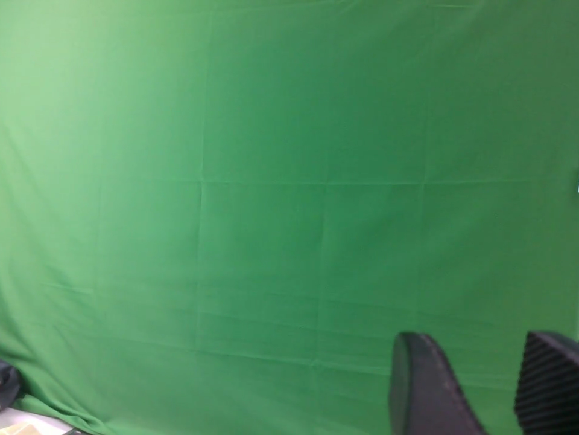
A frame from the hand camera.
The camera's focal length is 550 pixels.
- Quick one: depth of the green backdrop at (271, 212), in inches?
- approximately 30.4 in
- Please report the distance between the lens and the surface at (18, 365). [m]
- approximately 0.942 m
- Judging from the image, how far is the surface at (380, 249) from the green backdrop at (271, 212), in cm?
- approximately 16.1 cm
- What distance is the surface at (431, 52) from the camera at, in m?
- approximately 0.705 m
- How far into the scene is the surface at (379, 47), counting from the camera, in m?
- approximately 0.724 m
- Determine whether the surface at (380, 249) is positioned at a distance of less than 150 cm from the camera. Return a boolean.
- true
